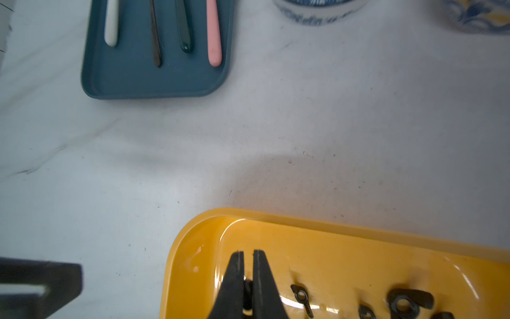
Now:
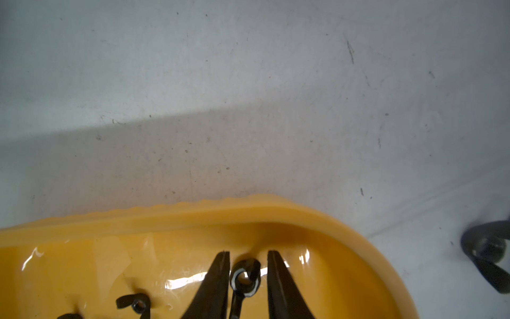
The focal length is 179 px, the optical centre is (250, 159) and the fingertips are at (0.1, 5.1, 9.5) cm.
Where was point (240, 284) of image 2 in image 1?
[397, 309]
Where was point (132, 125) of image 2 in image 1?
[318, 159]
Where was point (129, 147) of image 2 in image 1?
[312, 174]
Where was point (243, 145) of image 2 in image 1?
[411, 194]
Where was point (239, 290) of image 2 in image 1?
[397, 313]
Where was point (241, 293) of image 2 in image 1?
[399, 316]
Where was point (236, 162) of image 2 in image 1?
[403, 206]
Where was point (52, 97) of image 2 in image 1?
[261, 127]
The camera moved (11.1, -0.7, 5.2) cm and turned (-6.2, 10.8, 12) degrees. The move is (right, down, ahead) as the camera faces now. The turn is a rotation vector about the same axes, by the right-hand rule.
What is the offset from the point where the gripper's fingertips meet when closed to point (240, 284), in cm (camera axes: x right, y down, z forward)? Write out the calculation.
Match in image 1: (397, 309)
Lens distortion: small
With the camera's turn undone = (397, 309) rotated by (6.2, -10.8, -12) degrees = (360, 239)
Parallax in x = 360 - 240 = 120 px
Pixels from centre = 360 - 250 = 110 px
Depth = (focal length × move right - pixels from centre × move ahead) / parallax = (179 × 11.1 - 110 × 5.2) / 120 = (1986.9 - 572) / 120 = 1414.9 / 120 = 11.8 cm
Right of the camera ≈ -0.6 cm
Down from the camera ≈ 7.7 cm
Offset = (right, down, depth) - fingertips = (-0.6, 7.7, 11.8) - (0.1, 5.1, 9.5) = (-0.7, 2.6, 2.3) cm
If I closed now, would that point be between the fingertips? no
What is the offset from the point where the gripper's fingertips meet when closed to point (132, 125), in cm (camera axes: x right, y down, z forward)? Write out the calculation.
Match in image 1: (318, 159)
Lens distortion: small
With the camera's turn undone = (318, 159) rotated by (6.2, -10.8, -12) degrees = (279, 130)
Parallax in x = 279 - 132 = 147 px
Pixels from centre = 279 - 250 = 29 px
Depth = (focal length × move right - pixels from centre × move ahead) / parallax = (179 × 11.1 - 29 × 5.2) / 147 = (1986.9 - 150.8) / 147 = 1836.1 / 147 = 12.5 cm
Right of the camera ≈ -8.2 cm
Down from the camera ≈ -2.2 cm
Offset = (right, down, depth) - fingertips = (-8.2, -2.2, 12.5) - (0.1, 5.1, 9.5) = (-8.3, -7.3, 3.0) cm
If I closed now, would that point be between the fingertips? no
